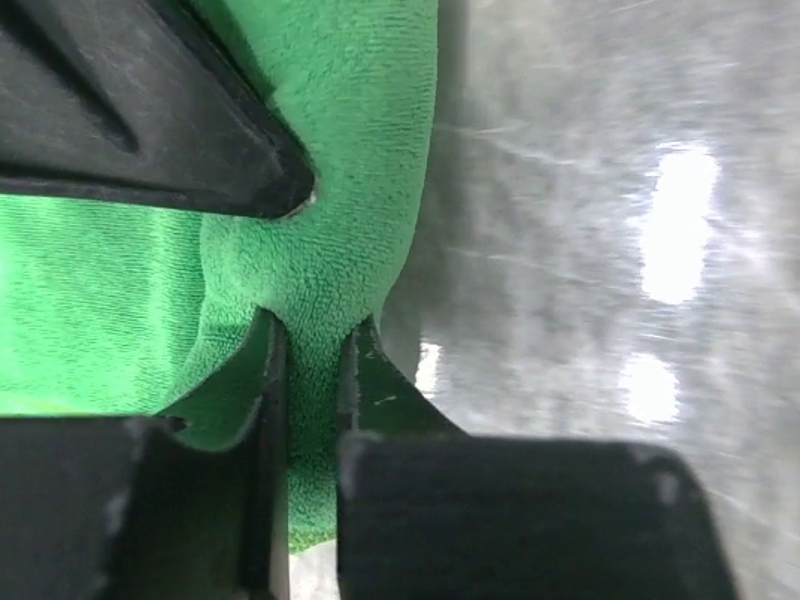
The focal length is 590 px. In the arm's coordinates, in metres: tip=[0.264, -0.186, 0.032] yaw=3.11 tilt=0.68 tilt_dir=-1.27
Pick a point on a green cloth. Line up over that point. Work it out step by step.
Green cloth: pixel (61, 305)
Where the gripper would land: (352, 288)
Offset right in the picture ≈ -0.090 m
Offset up in the picture ≈ -0.009 m
Picture right, in the arm's axes = (cos(yaw), sin(yaw)) = (cos(3.11), sin(3.11)) = (-1.000, 0.032)
Picture up, in the arm's axes = (-sin(yaw), cos(yaw)) = (-0.032, -1.000)
Move = offset right · picture right + offset up · picture up = -0.090 · (-1.000, 0.032) + (-0.009) · (-0.032, -1.000) = (0.090, 0.006) m
Target = tip + move = (0.264, -0.186) + (0.090, 0.006) = (0.354, -0.180) m
Length of the move = √(0.090² + 0.006²) = 0.090 m
Already lined up (within 0.02 m)? 0.090 ≥ 0.02, so no
